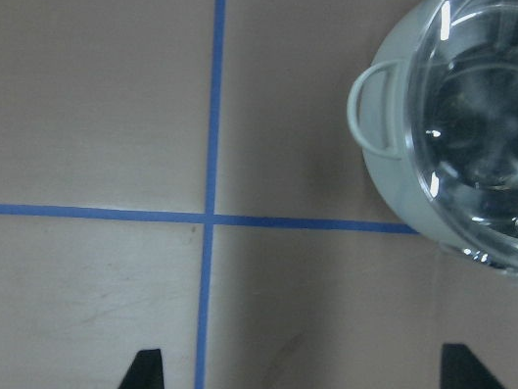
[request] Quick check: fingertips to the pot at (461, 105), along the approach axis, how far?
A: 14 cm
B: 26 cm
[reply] B
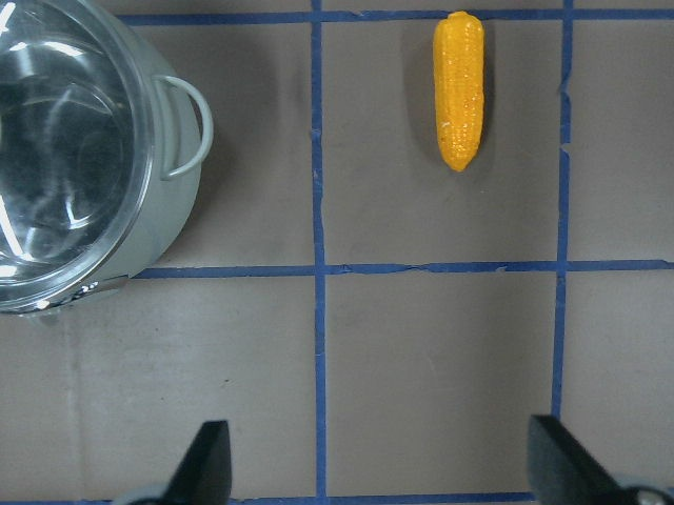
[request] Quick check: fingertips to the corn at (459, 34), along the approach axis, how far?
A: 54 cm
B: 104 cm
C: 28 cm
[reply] C
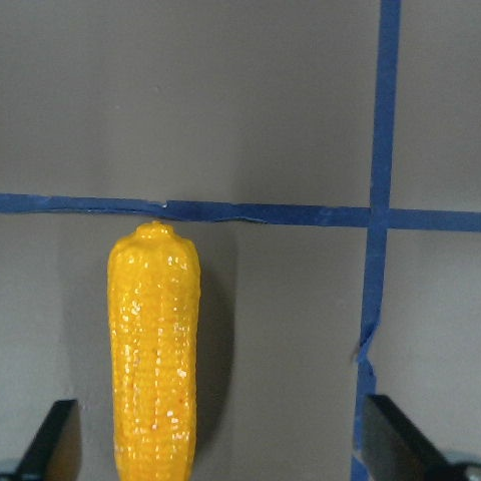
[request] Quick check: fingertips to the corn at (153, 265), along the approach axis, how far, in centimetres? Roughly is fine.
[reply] 4 cm
